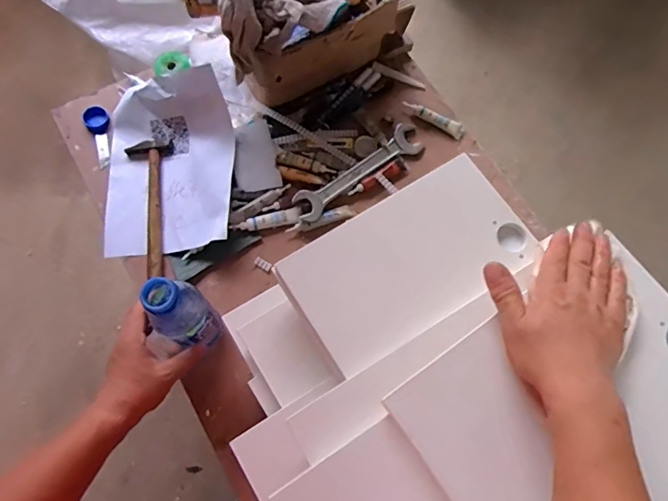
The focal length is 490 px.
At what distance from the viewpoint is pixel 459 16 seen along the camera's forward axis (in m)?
1.865

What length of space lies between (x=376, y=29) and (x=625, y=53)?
66.47 inches

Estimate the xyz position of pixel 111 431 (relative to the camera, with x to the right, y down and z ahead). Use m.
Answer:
(-0.239, 0.195, 0.528)

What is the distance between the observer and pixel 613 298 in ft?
1.505

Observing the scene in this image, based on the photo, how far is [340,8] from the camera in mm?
690

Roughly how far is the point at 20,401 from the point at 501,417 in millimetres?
1475

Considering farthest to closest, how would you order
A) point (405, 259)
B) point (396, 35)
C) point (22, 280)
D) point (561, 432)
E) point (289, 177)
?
point (22, 280)
point (396, 35)
point (289, 177)
point (405, 259)
point (561, 432)

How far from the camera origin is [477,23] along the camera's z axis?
188.1cm

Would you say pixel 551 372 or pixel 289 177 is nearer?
pixel 551 372

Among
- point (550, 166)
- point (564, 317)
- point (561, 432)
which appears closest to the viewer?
point (561, 432)

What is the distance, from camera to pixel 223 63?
2.822 ft

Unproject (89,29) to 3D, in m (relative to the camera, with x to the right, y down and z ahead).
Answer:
(-0.444, -0.402, 0.891)

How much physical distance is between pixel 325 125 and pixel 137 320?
43.9 centimetres

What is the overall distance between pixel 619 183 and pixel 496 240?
147.3cm

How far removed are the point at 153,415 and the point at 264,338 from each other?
0.992 metres

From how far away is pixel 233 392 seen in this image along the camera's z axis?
685mm

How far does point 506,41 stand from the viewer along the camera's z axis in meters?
1.893

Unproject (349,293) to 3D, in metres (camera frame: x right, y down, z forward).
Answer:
(0.017, 0.049, 0.561)

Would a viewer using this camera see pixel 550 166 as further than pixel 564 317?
Yes

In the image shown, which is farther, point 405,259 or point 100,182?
point 100,182

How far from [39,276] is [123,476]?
0.664 m

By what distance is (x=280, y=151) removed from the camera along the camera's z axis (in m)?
0.795

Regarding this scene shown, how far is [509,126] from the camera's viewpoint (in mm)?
1771
